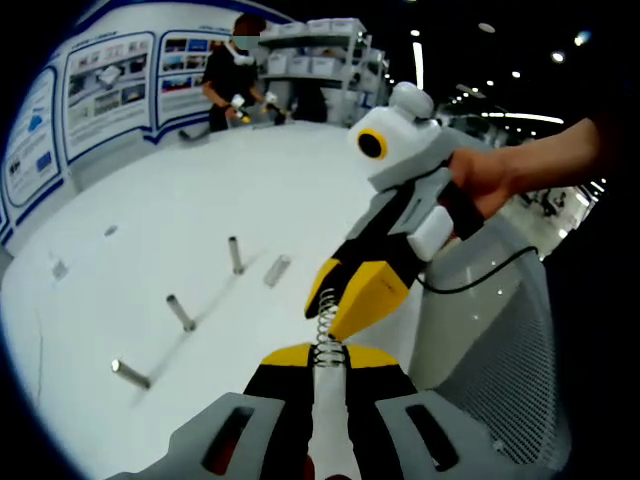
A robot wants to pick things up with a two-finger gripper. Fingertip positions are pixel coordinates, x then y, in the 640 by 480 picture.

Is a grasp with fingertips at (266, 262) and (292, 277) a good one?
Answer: Yes

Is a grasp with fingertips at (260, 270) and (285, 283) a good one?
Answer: Yes

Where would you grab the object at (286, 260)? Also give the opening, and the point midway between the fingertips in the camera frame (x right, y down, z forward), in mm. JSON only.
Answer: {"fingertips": [[267, 266], [288, 276]], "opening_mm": 36, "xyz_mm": [-63, 37, 287]}

